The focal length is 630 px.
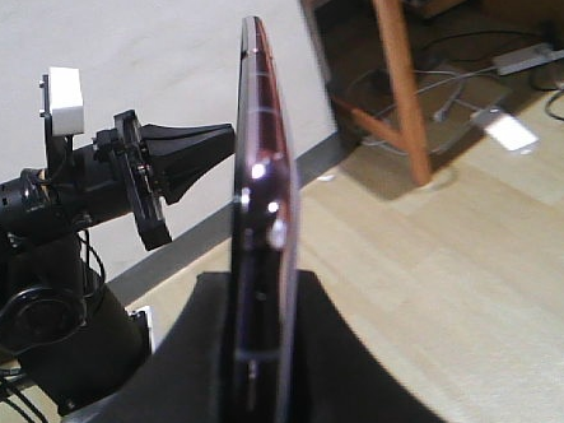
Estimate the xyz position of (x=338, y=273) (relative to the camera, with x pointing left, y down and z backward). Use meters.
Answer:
(-0.142, 0.155, -1.622)

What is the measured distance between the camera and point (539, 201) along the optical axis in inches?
63.13

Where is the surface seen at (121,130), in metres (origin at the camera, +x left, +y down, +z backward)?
(0.121, -0.061, -0.470)

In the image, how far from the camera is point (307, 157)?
1850 mm

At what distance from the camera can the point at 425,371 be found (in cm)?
136.7

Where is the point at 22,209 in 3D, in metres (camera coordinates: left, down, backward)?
(0.186, -0.001, -0.449)

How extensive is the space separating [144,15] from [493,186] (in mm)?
986

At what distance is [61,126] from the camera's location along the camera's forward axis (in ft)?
1.40

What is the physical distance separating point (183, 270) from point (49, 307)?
132.7cm

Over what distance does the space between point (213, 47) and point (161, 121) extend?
225 millimetres

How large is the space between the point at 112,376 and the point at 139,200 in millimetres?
185

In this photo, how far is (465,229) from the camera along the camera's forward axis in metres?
1.60

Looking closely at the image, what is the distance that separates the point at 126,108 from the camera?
4.858 feet

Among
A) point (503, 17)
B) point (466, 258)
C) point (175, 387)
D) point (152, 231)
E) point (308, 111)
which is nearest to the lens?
point (175, 387)

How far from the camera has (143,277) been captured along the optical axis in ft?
5.69

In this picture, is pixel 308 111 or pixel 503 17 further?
pixel 503 17

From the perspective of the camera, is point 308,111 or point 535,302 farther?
point 308,111

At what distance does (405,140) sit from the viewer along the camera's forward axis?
168.1 centimetres

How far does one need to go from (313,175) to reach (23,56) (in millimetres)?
908

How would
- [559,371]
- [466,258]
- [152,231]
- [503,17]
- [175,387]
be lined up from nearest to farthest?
[175,387] < [152,231] < [559,371] < [466,258] < [503,17]

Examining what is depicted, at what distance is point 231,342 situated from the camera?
89mm

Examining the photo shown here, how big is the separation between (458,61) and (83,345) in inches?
73.94

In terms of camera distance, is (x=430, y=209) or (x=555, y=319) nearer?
(x=555, y=319)
